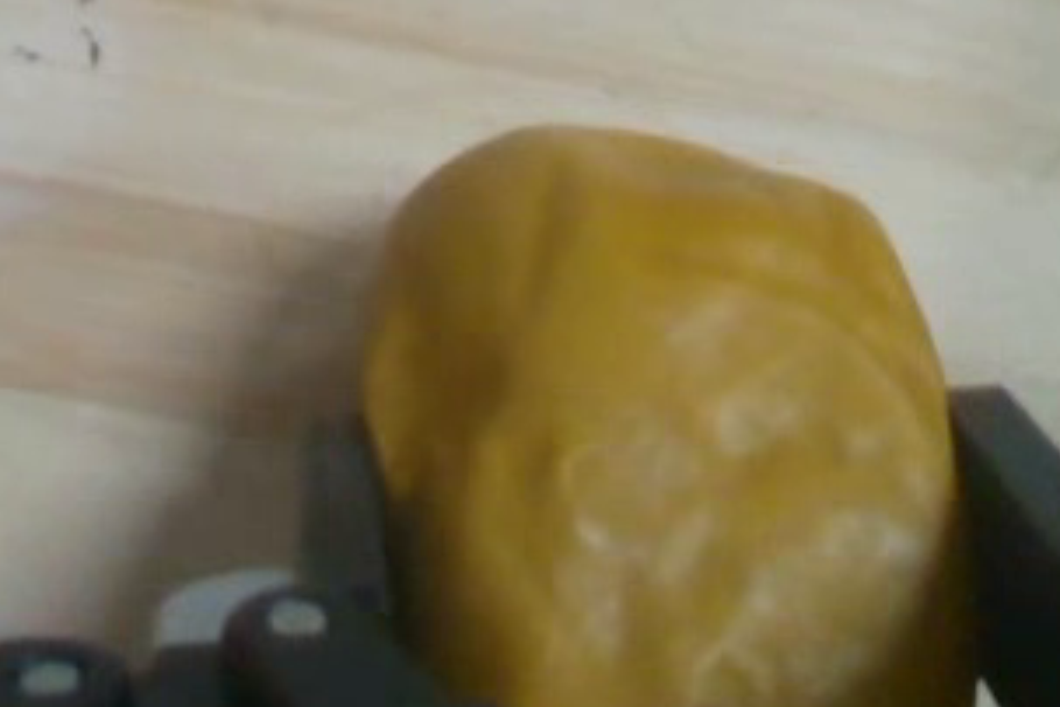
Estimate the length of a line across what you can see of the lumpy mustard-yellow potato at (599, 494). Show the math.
Real size: about 4.4 cm
Edge pixels: (388, 512), (952, 464)
Apparent size = sqrt((952 - 388)^2 + (512 - 464)^2) = 566 px
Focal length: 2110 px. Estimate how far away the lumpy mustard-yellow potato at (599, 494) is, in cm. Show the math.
Distance from the camera = focal length * real size / apparent size = 2110 * 4.4 / 566 = 16.4 cm
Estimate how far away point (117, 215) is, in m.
0.233
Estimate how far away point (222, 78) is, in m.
0.238
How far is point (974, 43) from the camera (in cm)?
24.7
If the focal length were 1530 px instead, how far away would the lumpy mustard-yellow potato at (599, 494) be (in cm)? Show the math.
Distance from the camera = focal length * real size / apparent size = 1530 * 4.4 / 566 = 11.9 cm
